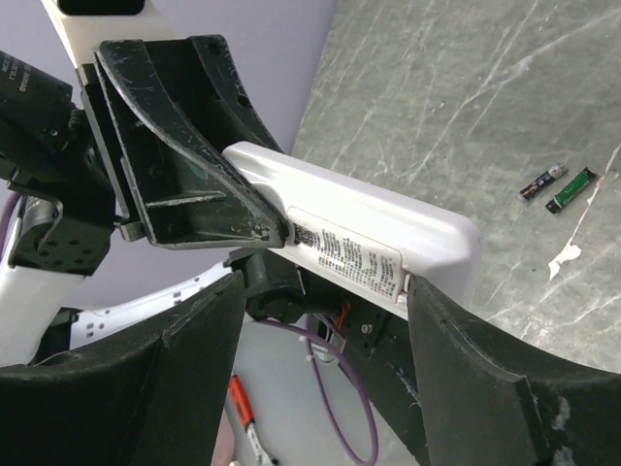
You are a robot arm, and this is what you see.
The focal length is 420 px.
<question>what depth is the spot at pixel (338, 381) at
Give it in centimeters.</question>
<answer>The depth is 54.1 cm.</answer>
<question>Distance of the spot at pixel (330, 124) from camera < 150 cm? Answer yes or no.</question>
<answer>yes</answer>
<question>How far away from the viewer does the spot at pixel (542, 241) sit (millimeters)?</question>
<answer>About 333 mm from the camera.</answer>
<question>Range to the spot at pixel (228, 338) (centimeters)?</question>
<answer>Estimated at 13.0 cm.</answer>
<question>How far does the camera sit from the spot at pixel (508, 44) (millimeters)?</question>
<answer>Roughly 383 mm.</answer>
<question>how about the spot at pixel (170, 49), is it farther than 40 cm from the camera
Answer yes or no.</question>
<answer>no</answer>
